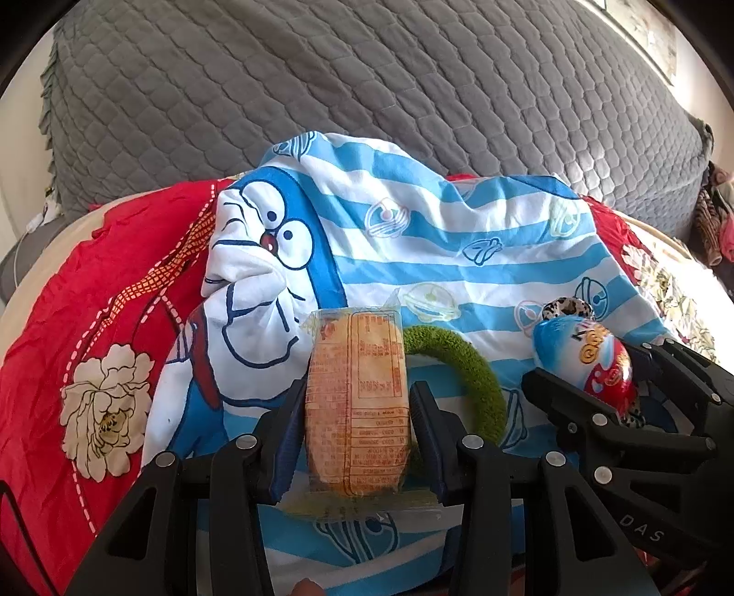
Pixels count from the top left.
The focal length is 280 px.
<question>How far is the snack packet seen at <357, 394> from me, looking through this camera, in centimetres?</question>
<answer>10.1 centimetres</answer>
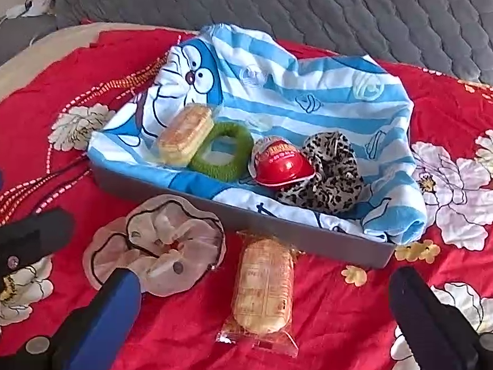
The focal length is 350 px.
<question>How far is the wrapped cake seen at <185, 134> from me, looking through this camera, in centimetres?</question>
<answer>34.1 centimetres</answer>
